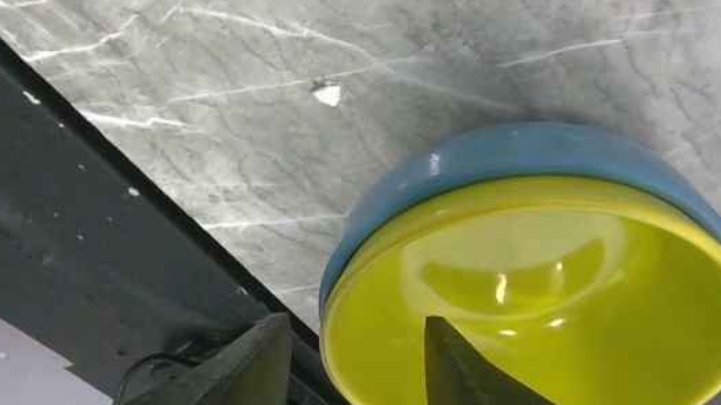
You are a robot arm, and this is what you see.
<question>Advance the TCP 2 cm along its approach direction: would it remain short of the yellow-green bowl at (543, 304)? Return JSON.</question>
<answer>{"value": true}</answer>
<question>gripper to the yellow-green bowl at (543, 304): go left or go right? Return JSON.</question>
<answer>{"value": "right"}</answer>
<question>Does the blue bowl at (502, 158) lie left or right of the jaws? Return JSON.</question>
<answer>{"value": "right"}</answer>
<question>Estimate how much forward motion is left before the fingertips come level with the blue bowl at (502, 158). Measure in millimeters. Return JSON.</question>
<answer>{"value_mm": 14}</answer>
